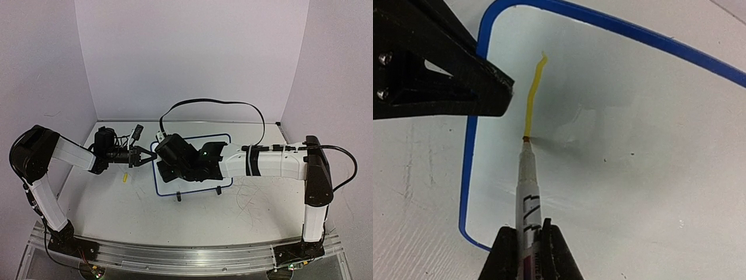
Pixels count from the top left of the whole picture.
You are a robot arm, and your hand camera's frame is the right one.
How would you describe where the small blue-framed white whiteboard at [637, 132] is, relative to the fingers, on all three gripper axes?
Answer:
5 cm right, 2 cm up, 5 cm forward.
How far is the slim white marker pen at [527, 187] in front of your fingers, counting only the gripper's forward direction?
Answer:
2 cm.
